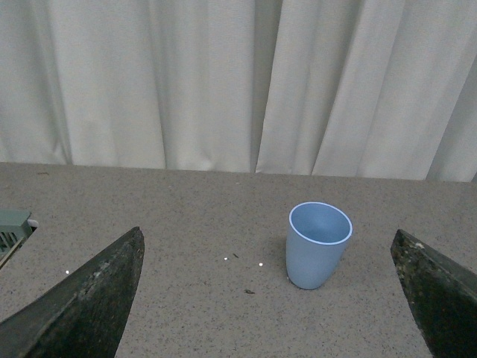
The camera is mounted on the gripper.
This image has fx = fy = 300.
> distance left right from fingers to the blue cup? Give it in cm. Digits only. Positive means right.
10.7
> What's the range from the camera to the blue cup? Give it in cm. Digits only.
42.2
